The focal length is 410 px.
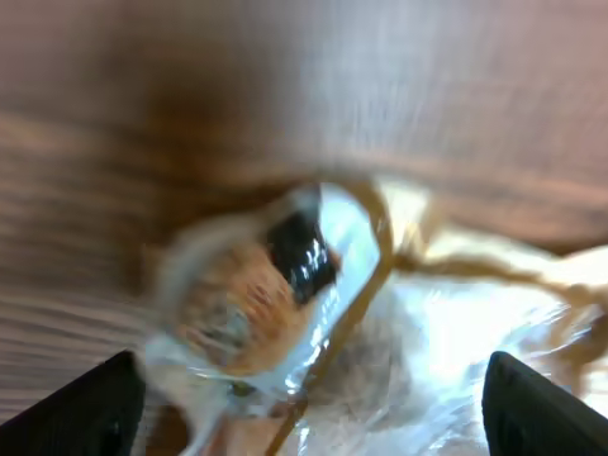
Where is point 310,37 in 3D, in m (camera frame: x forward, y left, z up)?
(0.102, -0.002, 0.047)

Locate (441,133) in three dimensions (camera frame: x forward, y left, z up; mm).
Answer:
(112, -38, 26)

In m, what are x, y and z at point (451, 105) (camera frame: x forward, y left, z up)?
(0.110, -0.040, 0.033)

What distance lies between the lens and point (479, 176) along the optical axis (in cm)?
11.6

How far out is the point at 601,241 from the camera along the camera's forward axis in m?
0.13

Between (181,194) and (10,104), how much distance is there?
4.5 centimetres

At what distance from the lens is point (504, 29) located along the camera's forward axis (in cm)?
10.6

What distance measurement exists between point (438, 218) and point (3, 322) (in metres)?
0.12

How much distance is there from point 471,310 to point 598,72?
0.246 ft

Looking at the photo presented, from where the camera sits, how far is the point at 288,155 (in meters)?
0.11

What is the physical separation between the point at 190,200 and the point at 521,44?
0.10 metres

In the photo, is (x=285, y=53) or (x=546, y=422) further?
(x=285, y=53)

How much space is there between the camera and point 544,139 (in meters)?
0.12

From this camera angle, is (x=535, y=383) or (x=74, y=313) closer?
(x=535, y=383)

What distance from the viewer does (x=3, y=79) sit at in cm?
9.7

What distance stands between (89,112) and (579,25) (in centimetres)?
12.9

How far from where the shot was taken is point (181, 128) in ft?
0.34

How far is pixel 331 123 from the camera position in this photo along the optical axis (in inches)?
4.26

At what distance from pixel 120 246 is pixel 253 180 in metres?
0.04

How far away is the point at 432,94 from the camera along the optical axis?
10.9 centimetres

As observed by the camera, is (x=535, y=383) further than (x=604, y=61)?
No
